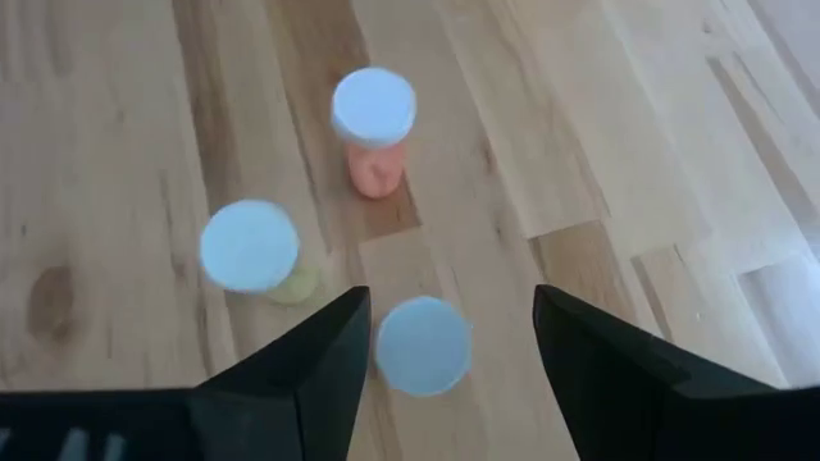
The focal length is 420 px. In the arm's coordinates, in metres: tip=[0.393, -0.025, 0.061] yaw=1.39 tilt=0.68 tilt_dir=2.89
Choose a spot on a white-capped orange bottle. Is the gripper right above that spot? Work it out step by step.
White-capped orange bottle: at (374, 96)
Spot straight below the gripper: (457, 304)
Offset right in the picture: about -0.026 m
Offset up in the picture: about 0.064 m
Picture right, in the arm's axes = (cos(yaw), sin(yaw)) = (cos(1.39), sin(1.39)) = (0.180, 0.984)
Picture up, in the arm's axes = (-sin(yaw), cos(yaw)) = (-0.984, 0.180)
Move = offset right * picture right + offset up * picture up = -0.026 * (0.180, 0.984) + 0.064 * (-0.984, 0.180) = (-0.068, -0.014) m
Target = tip + move = (0.393, -0.025) + (-0.068, -0.014) = (0.325, -0.039) m
Distance to move = sqrt((-0.068)^2 + (-0.014)^2) = 0.069 m
Lined up (within 0.02 m)? 0.069 >= 0.02, so no
